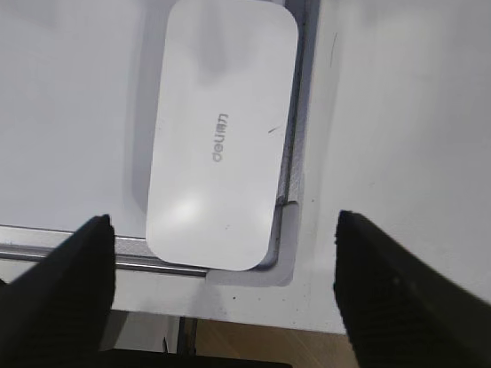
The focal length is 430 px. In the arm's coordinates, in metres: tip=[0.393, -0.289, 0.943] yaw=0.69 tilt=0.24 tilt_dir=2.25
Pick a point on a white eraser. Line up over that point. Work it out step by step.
White eraser: pixel (221, 141)
Where the gripper would land: (219, 170)
Error right in the picture ≈ 0.001 m
Error up in the picture ≈ 0.014 m
Picture right, in the arm's axes = (cos(yaw), sin(yaw)) = (cos(0.69), sin(0.69)) = (0.771, 0.637)
Picture up, in the arm's axes = (-sin(yaw), cos(yaw)) = (-0.637, 0.771)
Move = error right · picture right + error up · picture up = 0.001 · (0.771, 0.637) + 0.014 · (-0.637, 0.771) = (-0.008, 0.011) m
Goal = tip + move = (0.393, -0.289) + (-0.008, 0.011) = (0.385, -0.278) m
Length of the move = √((-0.008)² + 0.011²) = 0.014 m
Lined up before moving (within 0.02 m)? 0.014 < 0.02, so yes
